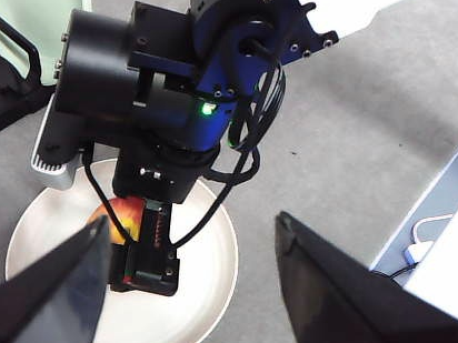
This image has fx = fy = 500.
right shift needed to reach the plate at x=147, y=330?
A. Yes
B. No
B.
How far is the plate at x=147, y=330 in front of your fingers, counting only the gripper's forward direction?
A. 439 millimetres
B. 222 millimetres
B.
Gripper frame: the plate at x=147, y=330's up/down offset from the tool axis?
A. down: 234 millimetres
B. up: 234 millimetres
A.
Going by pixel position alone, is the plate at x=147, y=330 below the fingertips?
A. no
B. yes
B.
